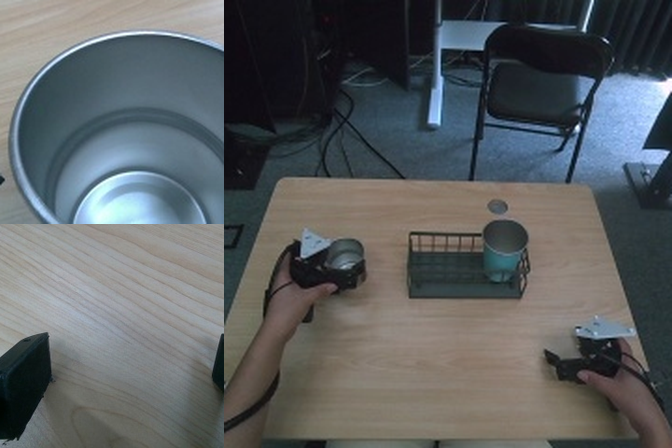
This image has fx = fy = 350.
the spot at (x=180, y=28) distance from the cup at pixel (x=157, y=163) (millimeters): 133
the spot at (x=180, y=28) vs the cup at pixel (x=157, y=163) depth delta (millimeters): 96
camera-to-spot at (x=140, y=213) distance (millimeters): 156
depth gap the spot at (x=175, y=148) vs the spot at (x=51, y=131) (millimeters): 28
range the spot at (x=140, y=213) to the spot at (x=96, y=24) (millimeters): 150
